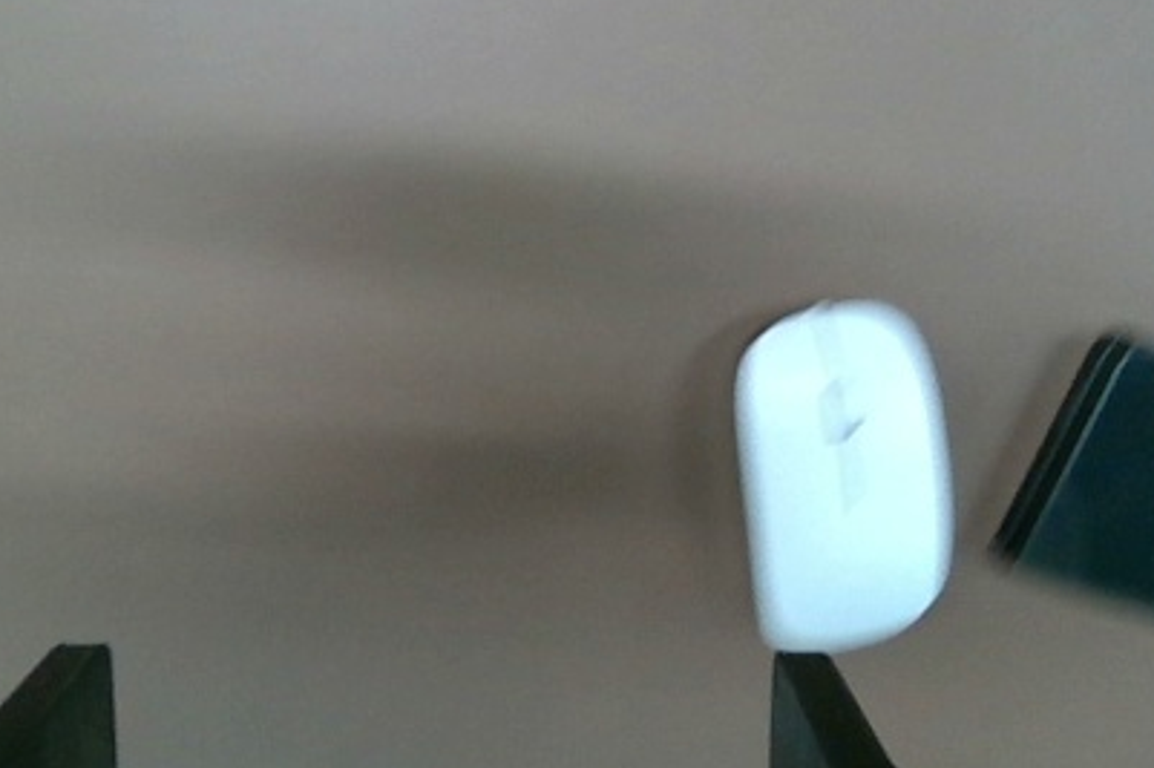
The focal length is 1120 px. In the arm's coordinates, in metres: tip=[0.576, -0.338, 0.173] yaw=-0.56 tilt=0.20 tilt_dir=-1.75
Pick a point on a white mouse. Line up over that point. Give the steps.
White mouse: pixel (841, 435)
Where the gripper would land: (436, 309)
Error right in the picture ≈ 0.119 m
Error up in the picture ≈ -0.039 m
Picture right, in the arm's axes = (cos(yaw), sin(yaw)) = (cos(-0.56), sin(-0.56)) = (0.847, -0.531)
Picture up, in the arm's axes = (-sin(yaw), cos(yaw)) = (0.531, 0.847)
Move = error right × picture right + error up × picture up = 0.119 × (0.847, -0.531) + (-0.039) × (0.531, 0.847) = (0.080, -0.096) m
Target = tip + move = (0.576, -0.338) + (0.080, -0.096) = (0.656, -0.434) m
Length of the move = √(0.080² + (-0.096)²) = 0.125 m
Lined up already (within 0.02 m)? 0.125 ≥ 0.02, so no
